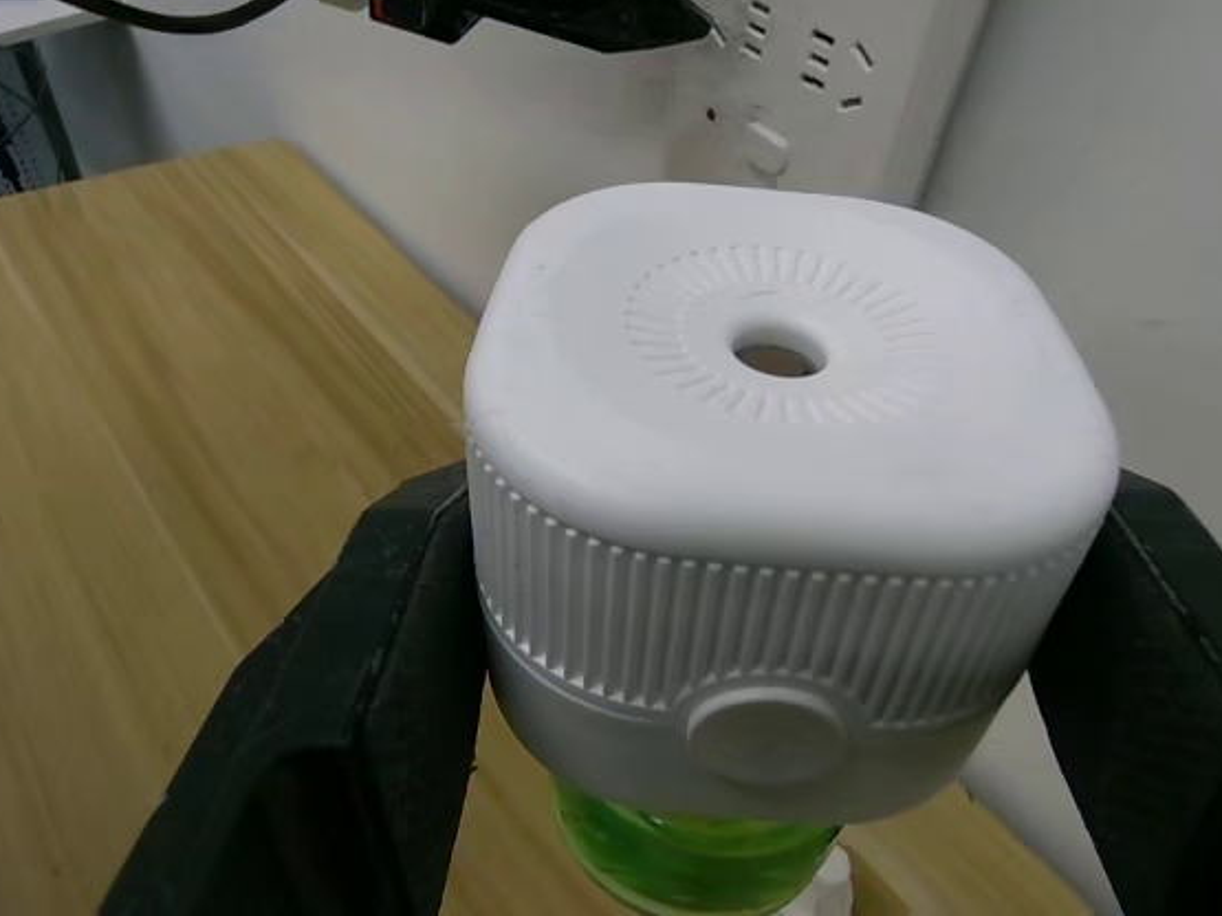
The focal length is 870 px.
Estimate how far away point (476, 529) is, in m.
0.07
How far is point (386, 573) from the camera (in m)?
0.07
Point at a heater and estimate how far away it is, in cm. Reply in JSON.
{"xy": [789, 496], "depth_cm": 6.3}
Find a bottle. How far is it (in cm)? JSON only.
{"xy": [694, 837], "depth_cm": 8.7}
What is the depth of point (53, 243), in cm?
54.2
